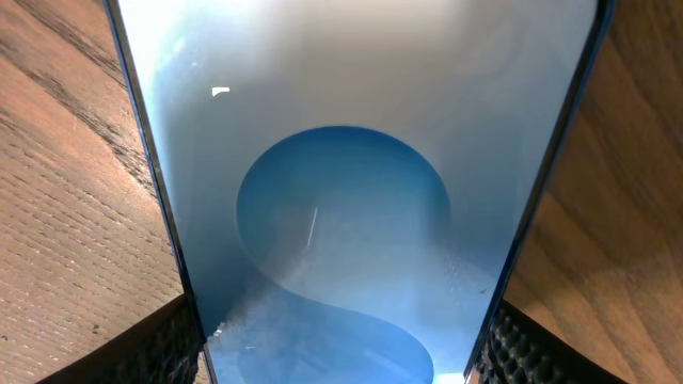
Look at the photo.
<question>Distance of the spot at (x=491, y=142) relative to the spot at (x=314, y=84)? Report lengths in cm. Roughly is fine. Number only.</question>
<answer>3</answer>
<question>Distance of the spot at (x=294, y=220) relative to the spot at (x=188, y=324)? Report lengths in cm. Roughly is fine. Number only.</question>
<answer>4</answer>
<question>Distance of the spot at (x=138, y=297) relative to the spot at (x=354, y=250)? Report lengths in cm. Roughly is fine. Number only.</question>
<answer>6</answer>
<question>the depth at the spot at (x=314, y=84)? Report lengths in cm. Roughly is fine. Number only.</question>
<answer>6</answer>
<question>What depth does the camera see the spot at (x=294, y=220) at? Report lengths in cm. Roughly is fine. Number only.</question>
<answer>7</answer>
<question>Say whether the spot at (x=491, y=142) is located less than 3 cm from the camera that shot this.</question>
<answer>No</answer>
